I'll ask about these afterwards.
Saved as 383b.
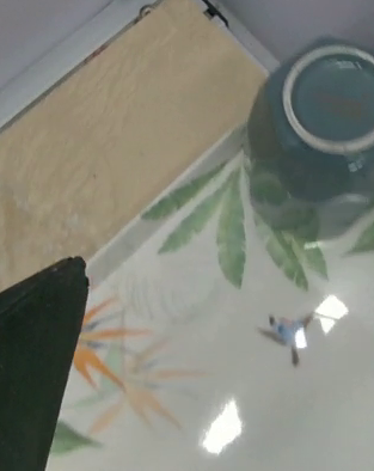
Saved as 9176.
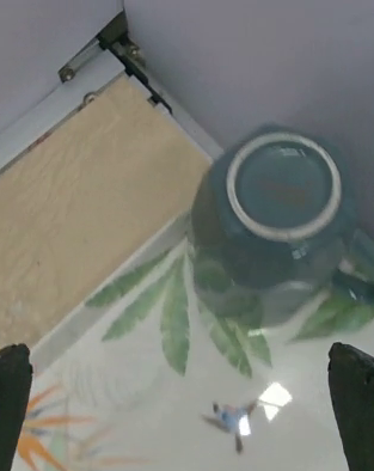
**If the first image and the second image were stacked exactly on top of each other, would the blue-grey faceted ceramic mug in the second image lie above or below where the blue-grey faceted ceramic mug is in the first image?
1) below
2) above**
1)

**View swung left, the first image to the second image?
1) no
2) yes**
1)

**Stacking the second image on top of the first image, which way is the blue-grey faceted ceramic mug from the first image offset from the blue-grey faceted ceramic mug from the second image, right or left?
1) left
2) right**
2)

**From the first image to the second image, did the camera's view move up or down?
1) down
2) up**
2)

